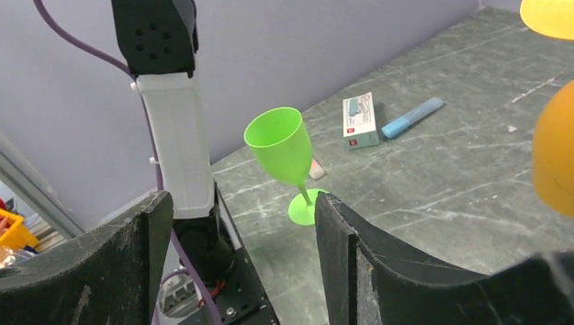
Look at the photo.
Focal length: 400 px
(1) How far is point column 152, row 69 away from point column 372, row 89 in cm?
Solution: 55.1
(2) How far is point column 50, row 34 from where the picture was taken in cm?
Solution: 61.2
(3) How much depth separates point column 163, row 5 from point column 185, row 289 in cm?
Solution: 27.5
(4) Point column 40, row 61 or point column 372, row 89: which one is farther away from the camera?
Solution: point column 372, row 89
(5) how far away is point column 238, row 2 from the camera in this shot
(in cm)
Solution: 70.2
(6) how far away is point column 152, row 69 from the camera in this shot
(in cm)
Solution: 35.3
